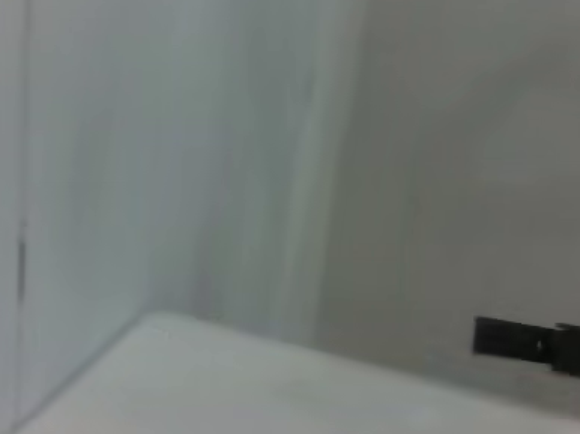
**Question:** Depth of the surface at 215,418 from the viewer? (in centimeters) Just the number.
**Answer:** 70.4

**Question:** In this picture, how far from the camera is the surface at 99,350? (in centimeters) Just the number.
**Answer:** 75.7

**Question:** depth of the surface at 102,102
(in centimeters) Just the number.
**Answer:** 64.9

**Question:** Next, the distance between the surface at 99,350 and the surface at 459,29. (in centimeters) Just the number.
**Answer:** 85.6

**Question:** Report the depth value at the surface at 459,29. (in centimeters) Just the number.
**Answer:** 139.6

**Question:** Going by depth from the camera, is the surface at 427,359 the nearer one relative to the surface at 292,36? (Y/N)
**Answer:** N.

**Question:** Give me the depth of the surface at 475,238. (in centimeters) Just the number.
**Answer:** 150.7

**Question:** Report the point-to-point distance between the surface at 215,418 and the surface at 102,102. (in centimeters) Just the number.
**Answer:** 25.6

